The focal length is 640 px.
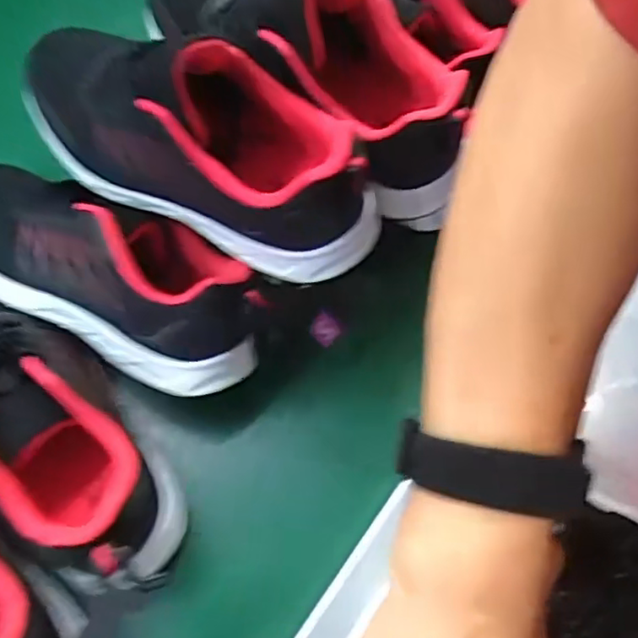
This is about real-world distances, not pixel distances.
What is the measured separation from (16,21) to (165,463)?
4.069 ft

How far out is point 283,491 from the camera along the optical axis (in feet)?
1.472

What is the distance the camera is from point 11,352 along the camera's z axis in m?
0.400

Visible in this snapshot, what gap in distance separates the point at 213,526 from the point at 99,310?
6.53 inches

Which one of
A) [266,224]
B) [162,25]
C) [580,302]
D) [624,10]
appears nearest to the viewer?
[624,10]

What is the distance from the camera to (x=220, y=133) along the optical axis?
0.409 meters

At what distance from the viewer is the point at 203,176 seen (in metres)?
0.353

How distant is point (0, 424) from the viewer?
37.8 centimetres

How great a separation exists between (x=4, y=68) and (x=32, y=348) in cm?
128.5

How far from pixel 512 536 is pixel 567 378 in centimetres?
5.4

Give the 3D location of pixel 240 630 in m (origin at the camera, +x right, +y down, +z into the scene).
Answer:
(-0.050, 0.201, 0.413)

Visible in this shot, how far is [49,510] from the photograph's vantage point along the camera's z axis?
0.384 metres

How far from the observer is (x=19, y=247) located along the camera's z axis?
43.1 centimetres

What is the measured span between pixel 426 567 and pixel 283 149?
0.267 m

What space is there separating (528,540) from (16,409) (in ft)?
1.008

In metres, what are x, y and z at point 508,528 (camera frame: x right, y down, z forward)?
(0.062, 0.068, 0.208)

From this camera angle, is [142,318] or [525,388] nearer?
[525,388]

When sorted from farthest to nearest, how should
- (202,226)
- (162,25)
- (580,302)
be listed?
(162,25) → (202,226) → (580,302)

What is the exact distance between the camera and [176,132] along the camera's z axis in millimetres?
344

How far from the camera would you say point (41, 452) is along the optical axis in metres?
0.382

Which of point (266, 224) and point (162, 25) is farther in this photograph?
point (162, 25)

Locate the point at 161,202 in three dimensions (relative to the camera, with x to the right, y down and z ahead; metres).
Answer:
(-0.099, -0.073, 0.403)

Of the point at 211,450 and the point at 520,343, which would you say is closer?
the point at 520,343
